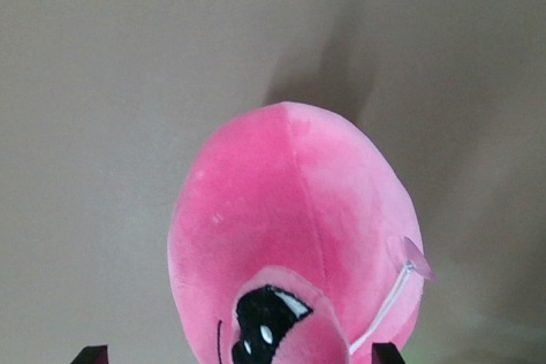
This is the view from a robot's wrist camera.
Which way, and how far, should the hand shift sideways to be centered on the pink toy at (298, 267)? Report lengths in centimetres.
Right: 2.3cm.
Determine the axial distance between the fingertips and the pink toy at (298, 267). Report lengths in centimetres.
About 2.7cm.
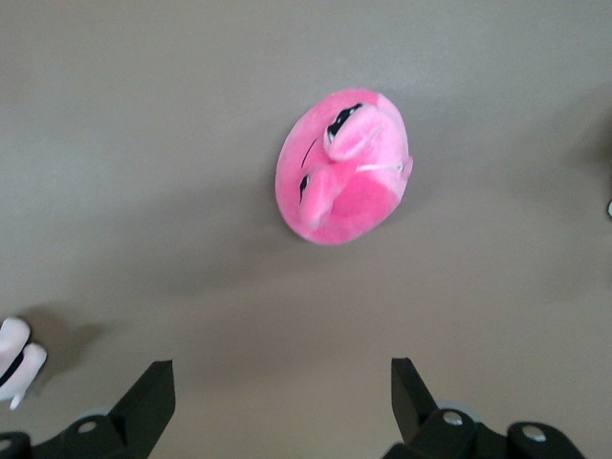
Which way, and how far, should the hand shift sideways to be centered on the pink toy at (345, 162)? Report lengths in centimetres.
Right: 4.9cm.
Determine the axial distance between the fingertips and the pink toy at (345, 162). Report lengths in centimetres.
About 21.1cm.
